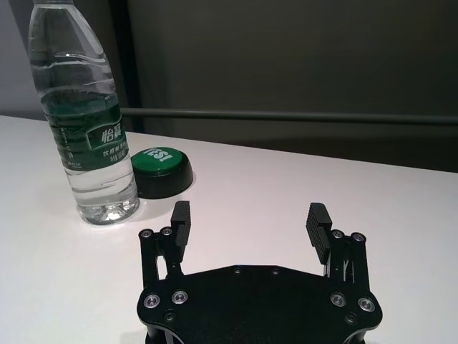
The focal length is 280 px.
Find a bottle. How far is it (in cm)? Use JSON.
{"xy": [74, 80], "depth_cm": 22.7}
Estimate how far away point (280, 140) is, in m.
0.978
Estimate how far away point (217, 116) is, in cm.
76.5
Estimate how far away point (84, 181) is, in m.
0.271
